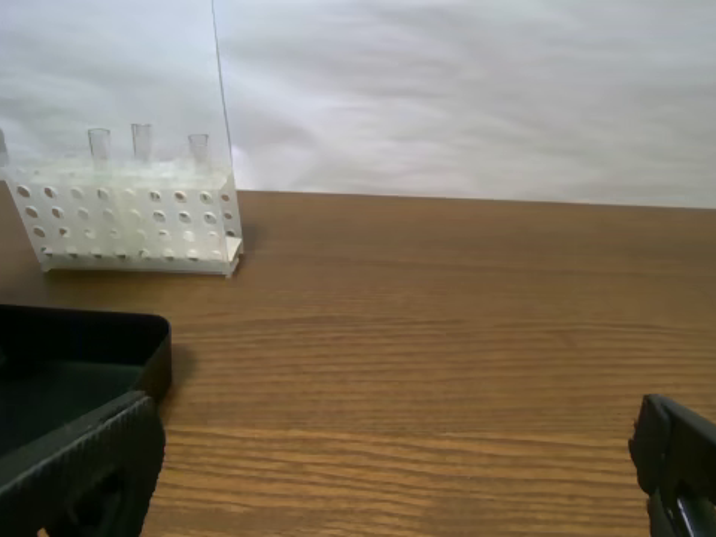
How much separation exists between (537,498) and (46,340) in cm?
33.8

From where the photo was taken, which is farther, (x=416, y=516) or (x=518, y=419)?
(x=518, y=419)

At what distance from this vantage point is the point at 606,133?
0.574 m

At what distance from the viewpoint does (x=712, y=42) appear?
51.2cm

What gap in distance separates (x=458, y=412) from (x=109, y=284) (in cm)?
33.0

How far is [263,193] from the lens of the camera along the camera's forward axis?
2.080 ft

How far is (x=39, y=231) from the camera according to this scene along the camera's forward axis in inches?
17.30

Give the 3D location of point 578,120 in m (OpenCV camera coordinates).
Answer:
(0.265, -0.178, 0.568)

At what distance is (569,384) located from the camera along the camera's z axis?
34.6cm

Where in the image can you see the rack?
[132,224]

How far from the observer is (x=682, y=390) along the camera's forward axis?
13.33 inches

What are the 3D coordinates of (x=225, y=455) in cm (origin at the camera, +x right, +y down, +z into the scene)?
(-7.8, 11.2, 29.8)

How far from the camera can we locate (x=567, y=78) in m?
0.545

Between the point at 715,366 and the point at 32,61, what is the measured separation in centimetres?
75.2

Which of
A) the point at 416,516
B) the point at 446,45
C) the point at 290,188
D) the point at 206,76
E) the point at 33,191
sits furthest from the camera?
the point at 290,188

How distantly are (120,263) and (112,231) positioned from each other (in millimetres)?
34

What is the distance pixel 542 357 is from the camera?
372 mm

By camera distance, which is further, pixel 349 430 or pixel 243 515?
pixel 349 430
